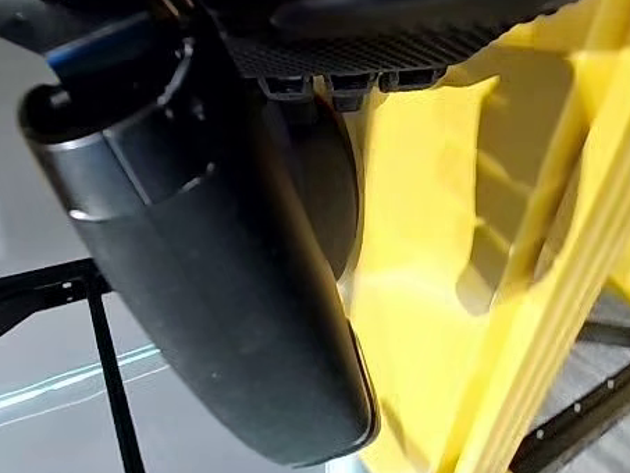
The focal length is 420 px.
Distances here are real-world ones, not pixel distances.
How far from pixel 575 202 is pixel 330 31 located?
0.310 ft

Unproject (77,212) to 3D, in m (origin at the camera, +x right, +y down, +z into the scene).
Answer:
(-0.029, -0.003, 0.051)

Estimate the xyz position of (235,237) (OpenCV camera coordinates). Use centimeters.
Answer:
(-1.0, 0.0, 5.5)

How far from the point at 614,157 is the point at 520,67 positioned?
0.115ft

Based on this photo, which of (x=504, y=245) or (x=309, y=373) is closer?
(x=309, y=373)

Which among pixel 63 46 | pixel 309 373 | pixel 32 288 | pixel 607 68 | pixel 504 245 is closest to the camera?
pixel 63 46

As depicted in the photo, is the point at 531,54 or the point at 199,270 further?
the point at 531,54

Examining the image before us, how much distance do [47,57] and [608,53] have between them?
117 mm

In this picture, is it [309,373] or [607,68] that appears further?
[607,68]

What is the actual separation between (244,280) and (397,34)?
0.043 meters

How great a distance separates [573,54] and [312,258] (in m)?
0.092

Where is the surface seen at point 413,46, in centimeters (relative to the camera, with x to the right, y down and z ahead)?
(1.6, -3.1, 6.8)

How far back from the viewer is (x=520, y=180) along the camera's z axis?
0.426 ft

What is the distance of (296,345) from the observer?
0.066 meters

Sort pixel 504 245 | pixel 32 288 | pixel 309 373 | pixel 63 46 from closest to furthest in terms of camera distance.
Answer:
pixel 63 46, pixel 309 373, pixel 504 245, pixel 32 288

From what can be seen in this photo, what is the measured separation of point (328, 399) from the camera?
74 mm

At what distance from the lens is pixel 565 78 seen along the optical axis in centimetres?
11.0

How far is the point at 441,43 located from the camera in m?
0.068

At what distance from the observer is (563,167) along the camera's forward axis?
0.119m

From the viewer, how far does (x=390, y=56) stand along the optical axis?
0.233ft

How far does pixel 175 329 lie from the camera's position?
60 mm

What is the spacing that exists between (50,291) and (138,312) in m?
0.619

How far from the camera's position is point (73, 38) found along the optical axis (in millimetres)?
48
